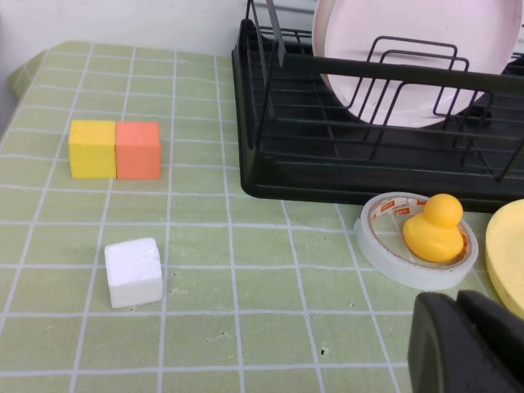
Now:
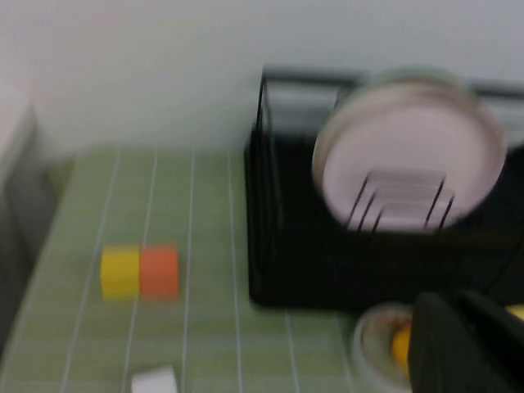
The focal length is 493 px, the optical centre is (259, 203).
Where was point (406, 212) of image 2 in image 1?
[415, 98]
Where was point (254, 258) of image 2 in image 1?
[246, 141]
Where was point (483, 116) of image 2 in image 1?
out of view
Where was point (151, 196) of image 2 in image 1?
[128, 87]
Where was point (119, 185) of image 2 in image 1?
[91, 76]
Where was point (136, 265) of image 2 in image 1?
[110, 137]
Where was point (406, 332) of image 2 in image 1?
[418, 216]
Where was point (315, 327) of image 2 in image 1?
[316, 212]
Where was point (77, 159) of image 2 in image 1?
[44, 51]
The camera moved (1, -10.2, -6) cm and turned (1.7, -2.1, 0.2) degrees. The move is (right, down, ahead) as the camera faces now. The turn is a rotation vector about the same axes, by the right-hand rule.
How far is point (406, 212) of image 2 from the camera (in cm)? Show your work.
Same point in image 1: (415, 98)
Lens distortion: small
Without the rotation = (415, 98) rotated by (-1.7, 2.1, -0.2) degrees = (434, 111)
Parallax in y = 111 - 212 = -101 px
Pixels from centre = 111 - 203 = -92 px
Depth = (focal length × move down - pixels from centre × move ahead) / parallax = (493 × (-10.2) - (-92) × (-6)) / (-101) = (-5028.6 - 552) / (-101) = -5580.6 / (-101) = 55.3 cm
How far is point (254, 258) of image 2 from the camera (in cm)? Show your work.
Same point in image 1: (246, 141)
Lens distortion: small
Without the rotation = (246, 141) rotated by (-1.7, 2.1, -0.2) degrees = (264, 156)
Parallax in y = 156 - 258 = -102 px
Pixels from centre = 156 - 203 = -47 px
Depth = (focal length × move down - pixels from centre × move ahead) / parallax = (493 × (-10.2) - (-47) × (-6)) / (-102) = (-5028.6 - 282) / (-102) = -5310.6 / (-102) = 52.1 cm
